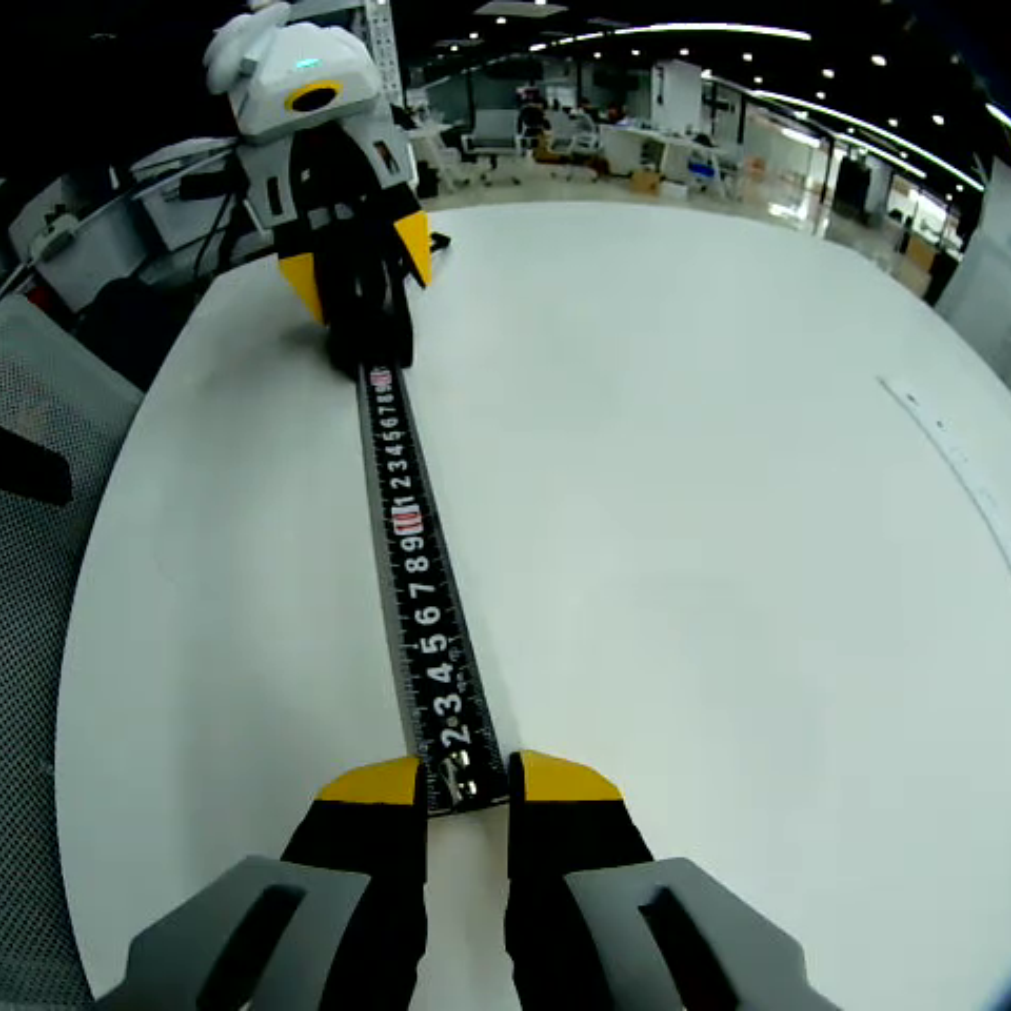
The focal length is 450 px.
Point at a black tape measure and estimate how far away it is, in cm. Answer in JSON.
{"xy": [445, 706], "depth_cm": 12.6}
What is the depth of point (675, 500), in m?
0.175
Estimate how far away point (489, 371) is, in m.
0.232
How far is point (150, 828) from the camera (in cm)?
11.2
